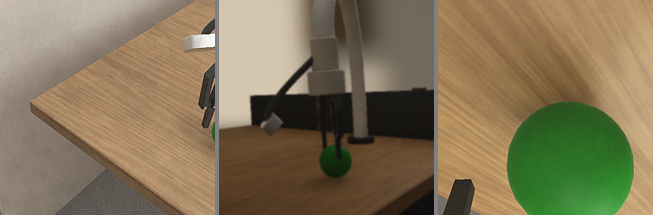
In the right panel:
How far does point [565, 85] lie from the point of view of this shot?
13.9cm.
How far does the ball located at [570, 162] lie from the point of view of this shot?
10.2cm.
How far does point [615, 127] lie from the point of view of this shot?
11.8cm.
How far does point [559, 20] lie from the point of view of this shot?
11.3cm.
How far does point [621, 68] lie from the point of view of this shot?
13.1cm.
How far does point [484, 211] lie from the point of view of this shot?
25.7cm.
